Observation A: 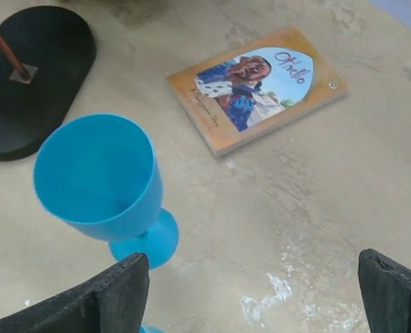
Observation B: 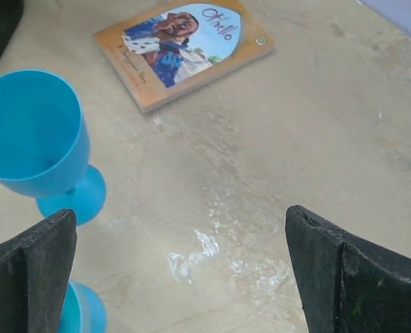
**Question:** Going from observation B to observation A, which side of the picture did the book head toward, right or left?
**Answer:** right

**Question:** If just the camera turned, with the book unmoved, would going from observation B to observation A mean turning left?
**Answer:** yes

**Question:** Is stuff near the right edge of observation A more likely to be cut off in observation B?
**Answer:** no

